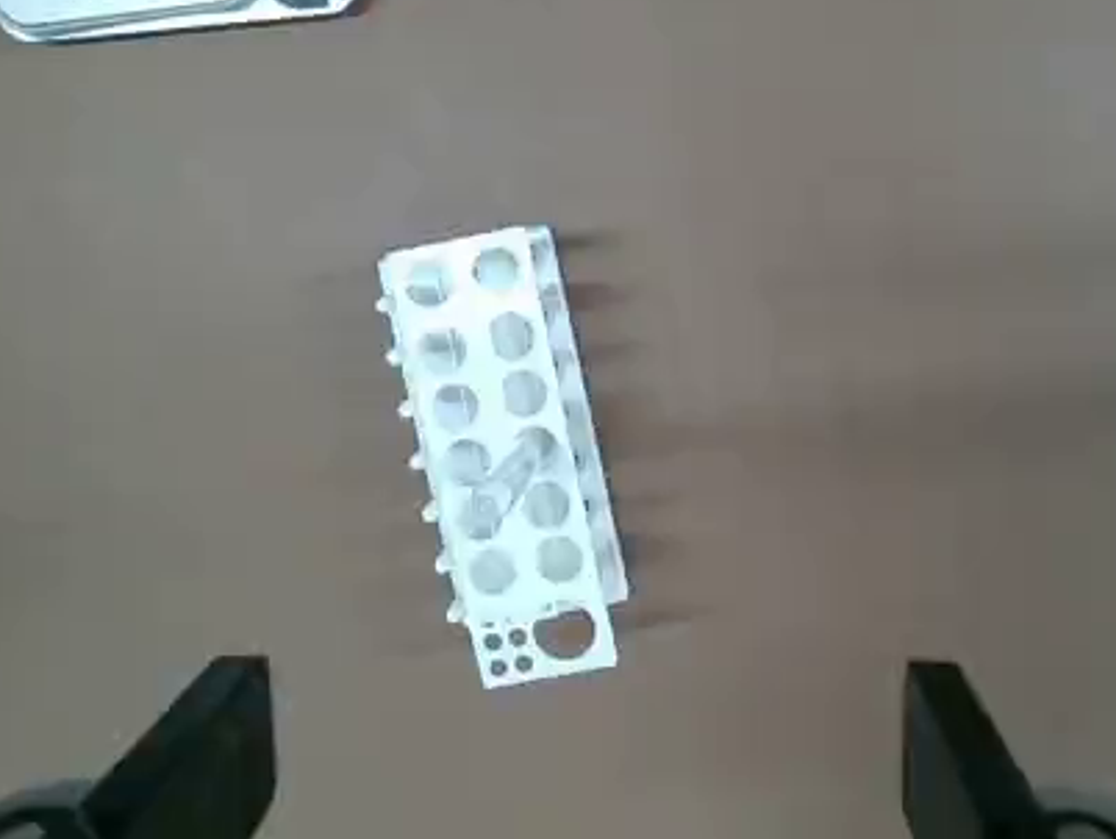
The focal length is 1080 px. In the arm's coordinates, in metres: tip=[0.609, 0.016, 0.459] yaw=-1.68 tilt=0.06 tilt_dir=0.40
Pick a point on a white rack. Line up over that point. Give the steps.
White rack: at (501, 457)
Where the gripper would land: (674, 354)
Offset right in the picture ≈ -0.083 m
Offset up in the picture ≈ -0.041 m
Picture right, in the arm's axes = (cos(yaw), sin(yaw)) = (cos(-1.68), sin(-1.68)) = (-0.109, -0.994)
Picture up, in the arm's axes = (-sin(yaw), cos(yaw)) = (0.994, -0.109)
Move = offset right × picture right + offset up × picture up = -0.083 × (-0.109, -0.994) + (-0.041) × (0.994, -0.109) = (-0.032, 0.087) m
New position = tip + move = (0.609, 0.016) + (-0.032, 0.087) = (0.577, 0.103) m
Distance to move = √((-0.032)² + 0.087²) = 0.093 m
Lined up before moving (within 0.02 m)? 0.093 ≥ 0.02, so no
